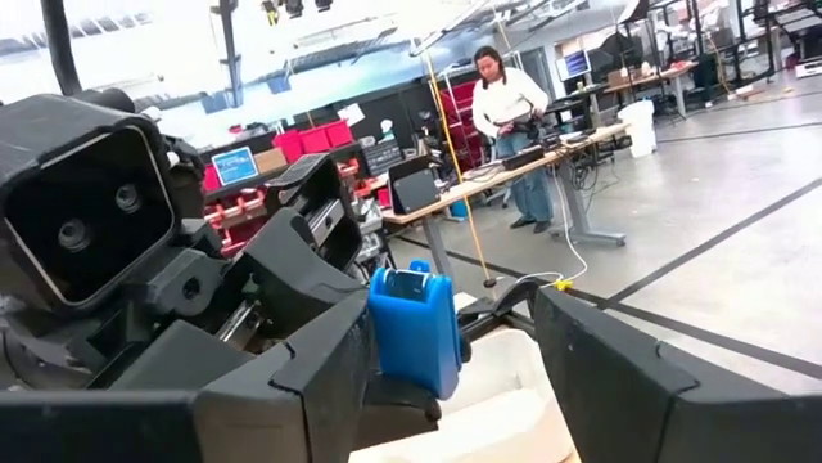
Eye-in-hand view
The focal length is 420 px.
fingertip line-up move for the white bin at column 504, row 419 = right by 94 mm / down by 314 mm
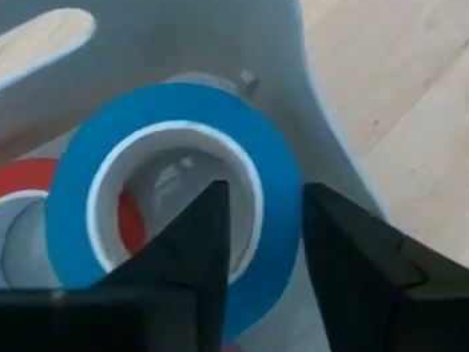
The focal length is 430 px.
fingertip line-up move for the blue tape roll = left by 24 mm / up by 23 mm
